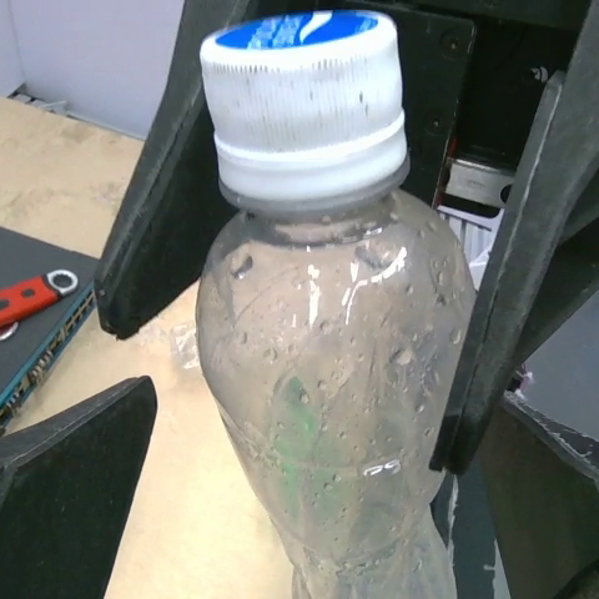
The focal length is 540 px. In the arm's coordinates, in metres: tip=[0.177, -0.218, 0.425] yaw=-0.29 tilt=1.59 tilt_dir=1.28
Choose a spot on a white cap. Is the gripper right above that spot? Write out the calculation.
White cap: pixel (298, 69)
Going straight down, the gripper lands at: (311, 390)
Offset right in the image: about -0.017 m
Offset up in the image: about -0.011 m, ignoring height (the point only appears above the landing spot because of the viewpoint)
Image right, in the arm's axes = (cos(yaw), sin(yaw)) = (cos(-0.29), sin(-0.29)) = (0.958, -0.286)
Image up, in the arm's axes = (-sin(yaw), cos(yaw)) = (0.286, 0.958)
Move = offset right * image right + offset up * image up = -0.017 * (0.958, -0.286) + (-0.011) * (0.286, 0.958) = (-0.019, -0.006) m
Goal = tip + move = (0.177, -0.218) + (-0.019, -0.006) = (0.158, -0.224) m
Length of the move = sqrt((-0.019)^2 + (-0.006)^2) = 0.01992 m
Lined up (within 0.02 m)? 0.01992 < 0.02, so yes
